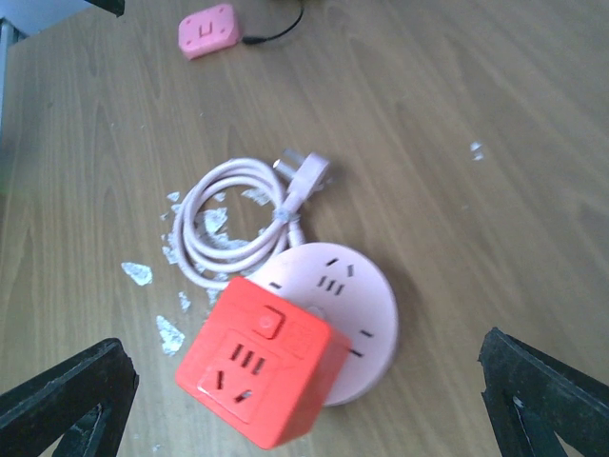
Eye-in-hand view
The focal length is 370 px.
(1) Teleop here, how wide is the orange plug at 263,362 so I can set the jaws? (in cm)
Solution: About 7.3 cm
